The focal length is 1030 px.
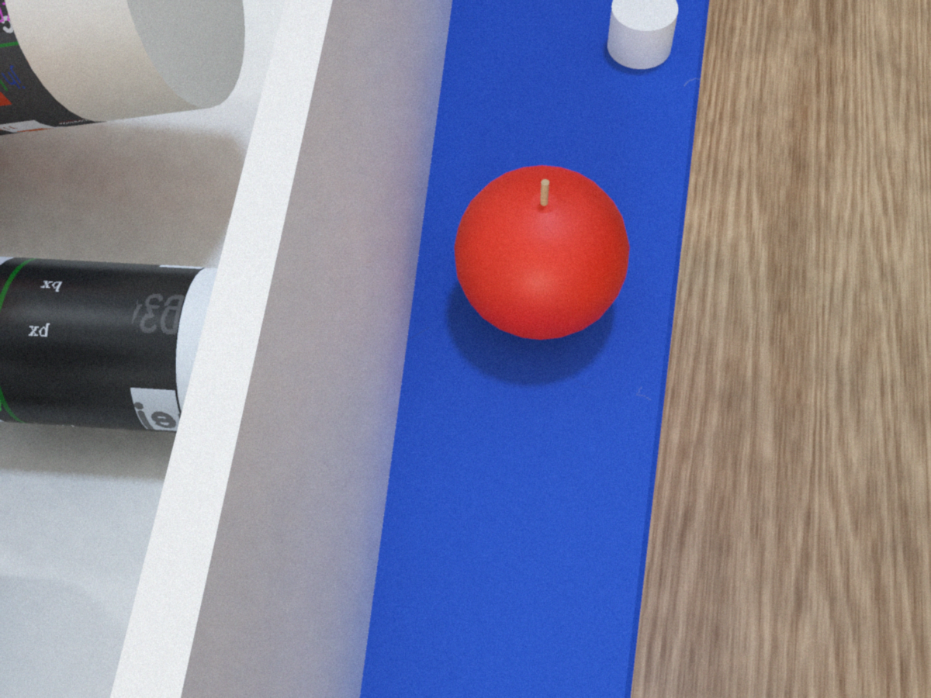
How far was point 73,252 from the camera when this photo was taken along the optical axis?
394mm

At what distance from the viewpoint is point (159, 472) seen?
34.6 cm

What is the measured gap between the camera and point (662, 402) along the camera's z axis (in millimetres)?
358

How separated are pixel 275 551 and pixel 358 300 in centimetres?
8.9

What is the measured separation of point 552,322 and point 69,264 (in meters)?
0.156

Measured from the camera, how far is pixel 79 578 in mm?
328

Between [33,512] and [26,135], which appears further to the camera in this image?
[26,135]

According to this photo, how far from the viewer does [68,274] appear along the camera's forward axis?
1.062 feet

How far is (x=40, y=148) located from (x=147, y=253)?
7.5 centimetres

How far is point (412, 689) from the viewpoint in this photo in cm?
31.0

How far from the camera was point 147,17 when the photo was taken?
0.308 meters

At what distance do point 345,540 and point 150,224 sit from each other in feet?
0.609

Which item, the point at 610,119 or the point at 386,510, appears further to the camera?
the point at 610,119

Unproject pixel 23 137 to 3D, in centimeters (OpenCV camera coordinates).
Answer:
(-18.1, -8.7, 42.4)

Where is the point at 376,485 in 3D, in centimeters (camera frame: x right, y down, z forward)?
(-2.7, 4.2, 31.9)

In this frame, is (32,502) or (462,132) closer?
(32,502)

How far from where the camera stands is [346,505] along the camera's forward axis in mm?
268
